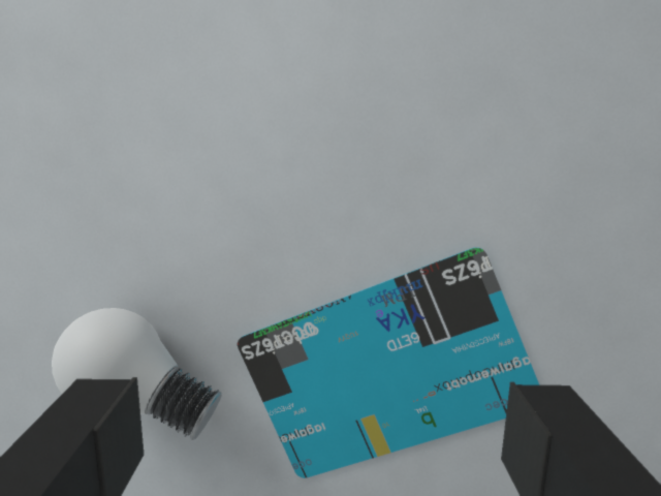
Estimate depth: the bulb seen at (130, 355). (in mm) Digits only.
146

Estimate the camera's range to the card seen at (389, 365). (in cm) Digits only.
15.7

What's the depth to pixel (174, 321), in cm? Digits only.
16.8

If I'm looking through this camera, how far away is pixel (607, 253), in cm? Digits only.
14.1

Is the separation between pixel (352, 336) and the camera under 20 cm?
yes

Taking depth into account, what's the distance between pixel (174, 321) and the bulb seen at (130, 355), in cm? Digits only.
2.4

